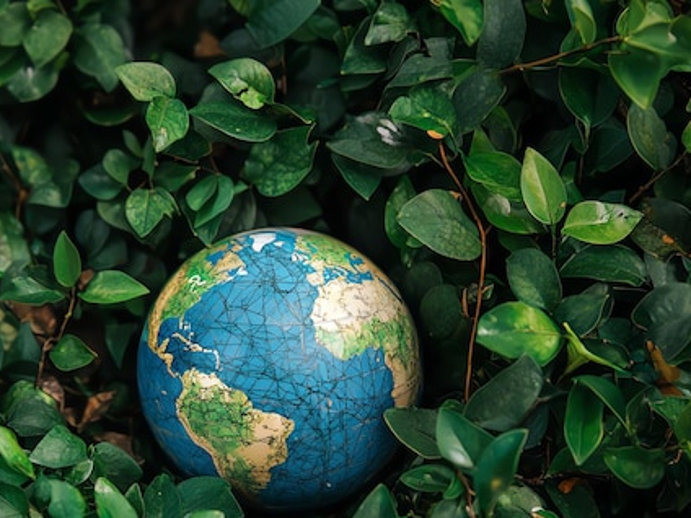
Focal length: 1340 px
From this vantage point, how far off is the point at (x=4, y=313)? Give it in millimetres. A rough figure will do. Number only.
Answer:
633
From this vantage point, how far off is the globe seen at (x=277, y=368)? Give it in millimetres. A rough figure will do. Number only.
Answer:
556
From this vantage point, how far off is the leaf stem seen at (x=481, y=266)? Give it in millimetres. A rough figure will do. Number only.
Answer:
576
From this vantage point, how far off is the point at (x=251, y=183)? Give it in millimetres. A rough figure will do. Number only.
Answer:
626
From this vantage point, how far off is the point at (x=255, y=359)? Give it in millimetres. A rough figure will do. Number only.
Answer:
558
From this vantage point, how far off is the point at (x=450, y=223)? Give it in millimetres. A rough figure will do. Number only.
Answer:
573
